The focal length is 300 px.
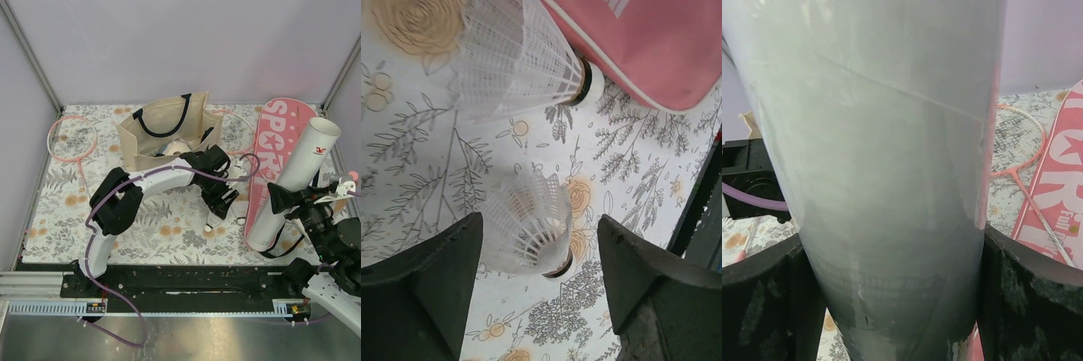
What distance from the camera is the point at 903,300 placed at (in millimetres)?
97

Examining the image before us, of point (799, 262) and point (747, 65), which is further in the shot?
point (799, 262)

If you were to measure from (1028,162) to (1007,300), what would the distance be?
50.5 cm

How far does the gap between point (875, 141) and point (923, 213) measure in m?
0.025

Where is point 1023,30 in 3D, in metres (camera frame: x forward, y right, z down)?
(0.607, 0.249, -0.310)

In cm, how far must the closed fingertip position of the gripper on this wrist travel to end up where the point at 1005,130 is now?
55.1

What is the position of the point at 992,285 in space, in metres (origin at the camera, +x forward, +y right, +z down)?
(0.100, 0.031, 0.036)

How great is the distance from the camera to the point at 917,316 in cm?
10.2

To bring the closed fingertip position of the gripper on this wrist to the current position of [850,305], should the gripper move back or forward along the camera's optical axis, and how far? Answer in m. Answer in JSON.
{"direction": "back", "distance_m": 0.048}

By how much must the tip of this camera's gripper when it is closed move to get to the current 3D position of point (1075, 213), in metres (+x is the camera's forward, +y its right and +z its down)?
(0.284, 0.258, 0.028)

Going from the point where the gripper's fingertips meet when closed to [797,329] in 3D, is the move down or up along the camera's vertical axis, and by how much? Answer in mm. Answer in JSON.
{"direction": "down", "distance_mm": 26}

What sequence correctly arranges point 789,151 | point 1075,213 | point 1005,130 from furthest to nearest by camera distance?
point 1005,130 → point 1075,213 → point 789,151

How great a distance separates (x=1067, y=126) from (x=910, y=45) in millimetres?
579

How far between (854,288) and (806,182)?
3.9 centimetres

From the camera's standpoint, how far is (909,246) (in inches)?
3.41

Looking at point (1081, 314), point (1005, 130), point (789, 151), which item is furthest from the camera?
point (1005, 130)

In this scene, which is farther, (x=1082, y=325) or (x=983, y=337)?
(x=983, y=337)

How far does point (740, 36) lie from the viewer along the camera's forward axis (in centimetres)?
6.7

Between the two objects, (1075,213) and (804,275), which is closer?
(804,275)

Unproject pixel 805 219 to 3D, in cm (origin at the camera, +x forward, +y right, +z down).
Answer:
(9.1, -3.0, 1.2)

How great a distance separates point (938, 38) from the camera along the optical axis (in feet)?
0.208

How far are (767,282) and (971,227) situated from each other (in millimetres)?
62

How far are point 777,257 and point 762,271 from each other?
0.013 metres

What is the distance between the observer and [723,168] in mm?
272

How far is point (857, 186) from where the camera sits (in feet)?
0.253

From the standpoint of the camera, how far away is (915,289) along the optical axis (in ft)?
0.313

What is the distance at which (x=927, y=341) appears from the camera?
0.108 meters
